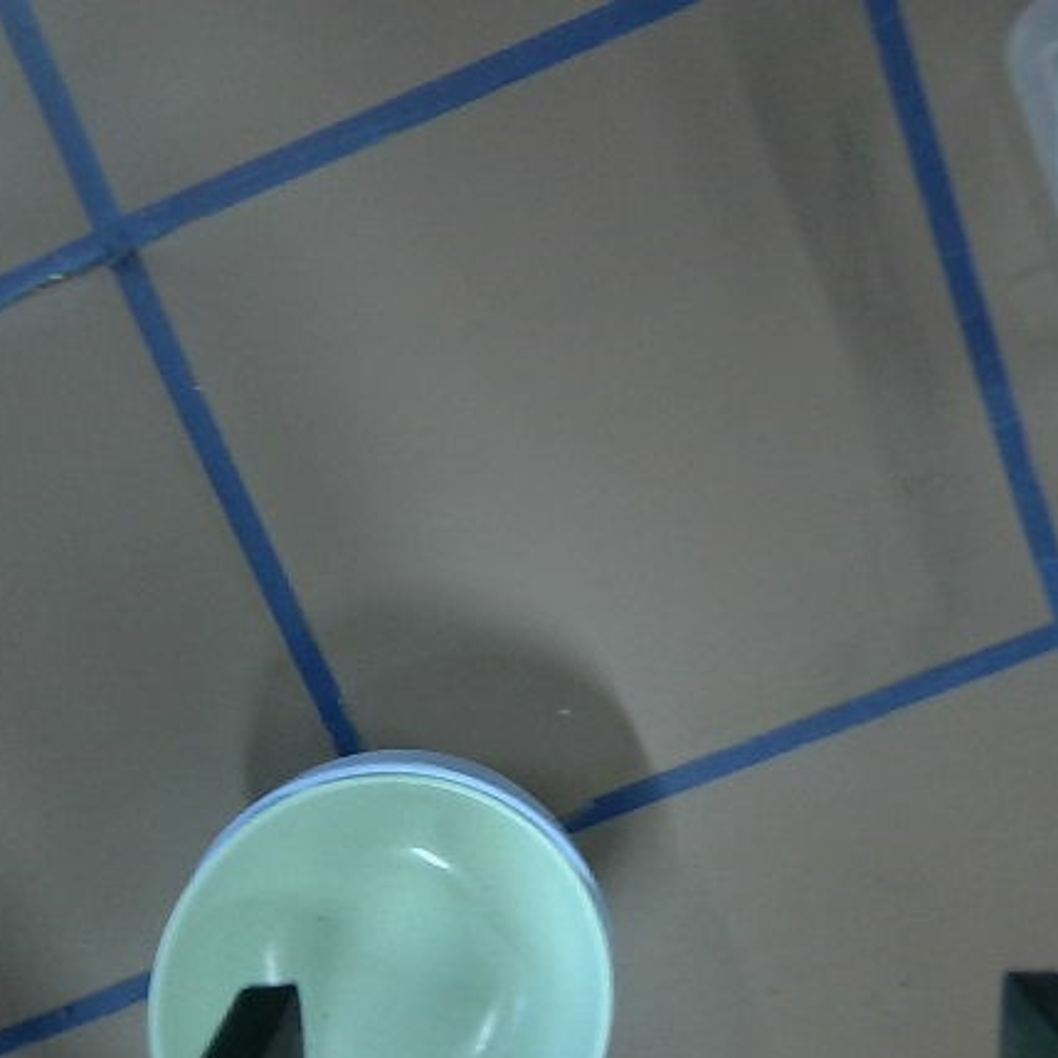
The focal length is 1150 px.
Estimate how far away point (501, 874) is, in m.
0.389
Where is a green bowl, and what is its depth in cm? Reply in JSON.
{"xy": [385, 1002], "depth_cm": 40.1}
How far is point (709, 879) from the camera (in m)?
0.418
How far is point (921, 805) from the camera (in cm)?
41.1
